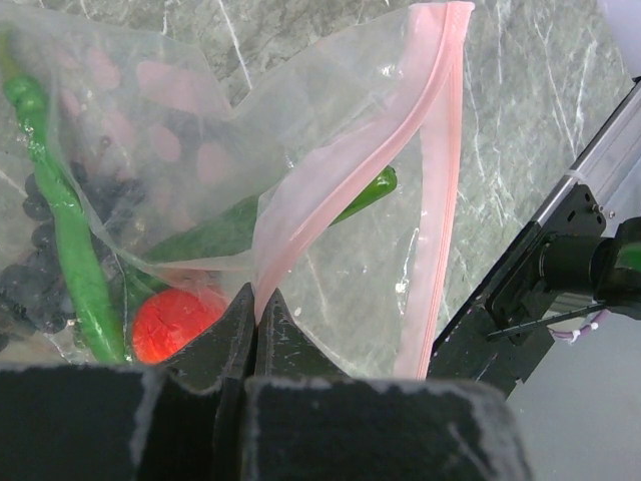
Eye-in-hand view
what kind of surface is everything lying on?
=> a grey marble-look surface
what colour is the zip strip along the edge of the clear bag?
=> it's pink.
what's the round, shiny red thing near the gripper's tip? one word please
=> tomato
So how far away from us is the point at <568, 415> in this picture? No need to be exact.
=> 55 cm
Estimate how far the red tomato at <169, 323> lies from the point at <568, 415> in the physical scene. No need to be exact.
=> 52 cm
